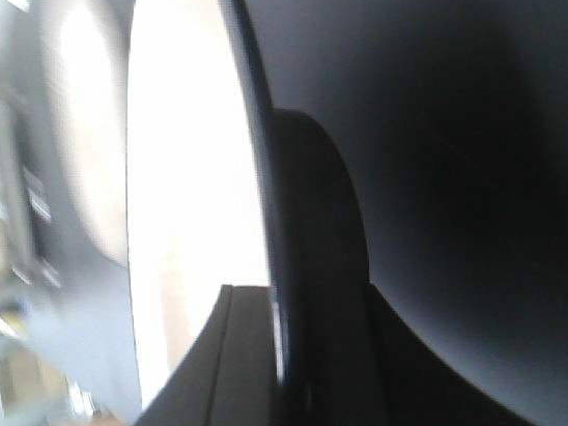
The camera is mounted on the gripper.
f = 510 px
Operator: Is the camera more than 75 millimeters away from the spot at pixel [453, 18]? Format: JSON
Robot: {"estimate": true}
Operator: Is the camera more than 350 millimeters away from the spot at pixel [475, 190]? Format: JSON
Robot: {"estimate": false}
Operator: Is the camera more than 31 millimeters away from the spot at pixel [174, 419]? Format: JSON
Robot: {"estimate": true}
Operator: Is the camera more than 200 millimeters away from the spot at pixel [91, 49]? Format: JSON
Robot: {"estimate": true}
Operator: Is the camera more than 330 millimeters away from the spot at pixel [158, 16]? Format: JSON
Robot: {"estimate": false}
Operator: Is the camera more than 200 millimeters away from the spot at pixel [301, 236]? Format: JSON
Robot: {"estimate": false}
